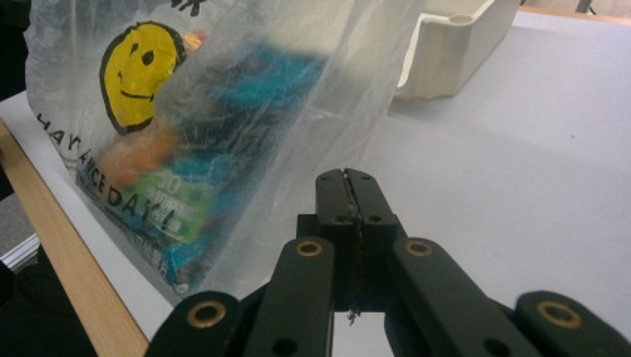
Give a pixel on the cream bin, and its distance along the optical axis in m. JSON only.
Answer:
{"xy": [454, 45], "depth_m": 0.246}

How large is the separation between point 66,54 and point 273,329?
12.05 inches

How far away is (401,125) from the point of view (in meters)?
0.290

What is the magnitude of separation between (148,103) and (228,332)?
0.683ft

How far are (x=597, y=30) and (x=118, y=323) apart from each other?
0.516 m

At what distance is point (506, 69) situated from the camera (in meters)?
0.319

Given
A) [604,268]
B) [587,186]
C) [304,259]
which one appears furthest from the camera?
[587,186]

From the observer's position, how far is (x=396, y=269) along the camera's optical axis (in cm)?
6.8

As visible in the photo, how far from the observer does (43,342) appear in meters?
0.291

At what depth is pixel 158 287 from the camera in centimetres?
22.8

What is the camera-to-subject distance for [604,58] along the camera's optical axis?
0.306 metres

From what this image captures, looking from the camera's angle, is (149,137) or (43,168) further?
(43,168)

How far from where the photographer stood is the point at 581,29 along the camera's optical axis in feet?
1.134

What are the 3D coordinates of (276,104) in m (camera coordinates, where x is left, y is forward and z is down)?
(0.020, 0.165, -0.037)

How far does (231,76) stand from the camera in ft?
0.548

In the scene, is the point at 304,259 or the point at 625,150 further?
the point at 625,150

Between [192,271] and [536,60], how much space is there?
366mm

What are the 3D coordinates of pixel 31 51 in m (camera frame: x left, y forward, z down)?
(0.219, 0.249, -0.098)
